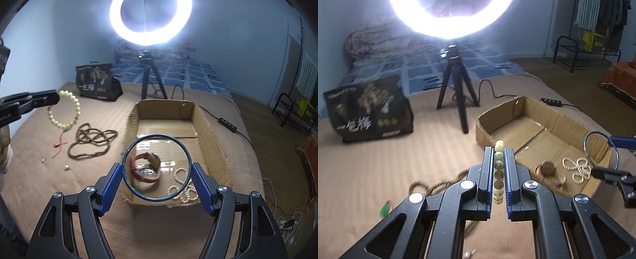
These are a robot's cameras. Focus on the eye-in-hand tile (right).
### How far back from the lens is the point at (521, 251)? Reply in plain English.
7.6 in or so.

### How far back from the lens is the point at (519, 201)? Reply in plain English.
2.9 in or so.

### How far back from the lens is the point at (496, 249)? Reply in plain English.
7.9 in or so.

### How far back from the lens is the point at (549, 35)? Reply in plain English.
69.3 in or so.

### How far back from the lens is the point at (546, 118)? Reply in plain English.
14.9 in or so.

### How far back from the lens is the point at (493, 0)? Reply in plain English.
10.0 in or so.

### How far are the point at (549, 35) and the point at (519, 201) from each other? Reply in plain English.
Straight line: 90.9 in.

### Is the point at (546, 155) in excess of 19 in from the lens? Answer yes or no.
No

